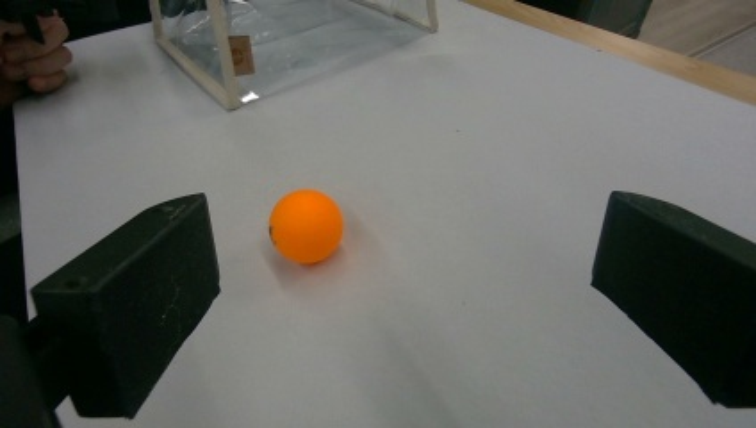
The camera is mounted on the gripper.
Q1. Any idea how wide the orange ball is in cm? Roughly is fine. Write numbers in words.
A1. four centimetres

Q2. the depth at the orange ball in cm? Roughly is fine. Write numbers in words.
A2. twenty centimetres

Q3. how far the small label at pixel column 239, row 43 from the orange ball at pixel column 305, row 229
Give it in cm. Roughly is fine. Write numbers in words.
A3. twenty centimetres

